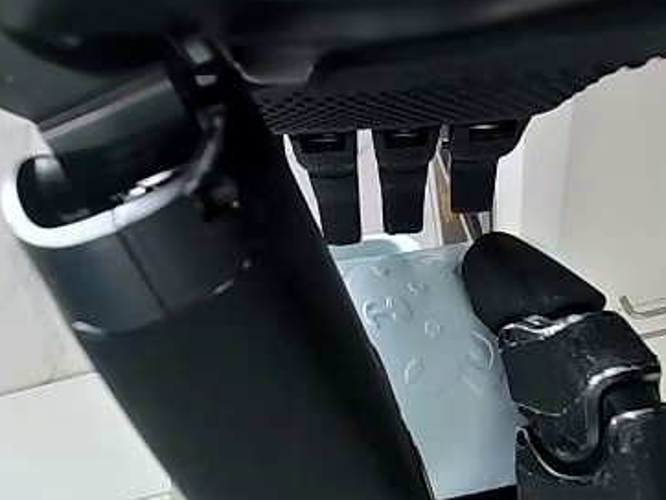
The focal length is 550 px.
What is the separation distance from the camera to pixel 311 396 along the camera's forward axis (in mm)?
74

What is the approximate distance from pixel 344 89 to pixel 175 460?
0.173 ft

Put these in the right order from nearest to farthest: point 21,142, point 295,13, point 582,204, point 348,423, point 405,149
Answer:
point 295,13 → point 348,423 → point 405,149 → point 582,204 → point 21,142

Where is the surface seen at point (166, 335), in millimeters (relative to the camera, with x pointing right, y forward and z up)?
(-20, 65, -10)

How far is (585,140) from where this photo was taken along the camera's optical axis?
51.3 cm

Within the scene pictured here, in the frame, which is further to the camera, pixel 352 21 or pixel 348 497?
pixel 348 497

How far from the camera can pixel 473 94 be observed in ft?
0.262

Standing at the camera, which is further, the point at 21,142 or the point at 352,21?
the point at 21,142

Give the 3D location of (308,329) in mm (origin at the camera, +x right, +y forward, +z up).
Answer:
(-3, 72, -11)

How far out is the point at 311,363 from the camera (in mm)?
73

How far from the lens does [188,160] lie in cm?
6.2

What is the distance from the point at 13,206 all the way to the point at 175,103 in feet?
0.071

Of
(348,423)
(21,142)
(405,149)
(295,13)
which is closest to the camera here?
(295,13)

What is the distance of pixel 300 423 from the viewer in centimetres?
7.4

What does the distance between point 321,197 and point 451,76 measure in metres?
0.082

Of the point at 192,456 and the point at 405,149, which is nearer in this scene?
the point at 192,456

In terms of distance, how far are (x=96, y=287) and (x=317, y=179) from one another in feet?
0.283

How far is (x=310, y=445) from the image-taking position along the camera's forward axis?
7.5cm

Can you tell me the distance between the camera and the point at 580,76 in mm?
69

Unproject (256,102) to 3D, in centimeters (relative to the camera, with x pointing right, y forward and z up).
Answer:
(-1.0, 7.0, 1.8)

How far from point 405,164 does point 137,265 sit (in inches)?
3.48

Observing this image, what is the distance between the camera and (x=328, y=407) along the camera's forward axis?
2.97 inches
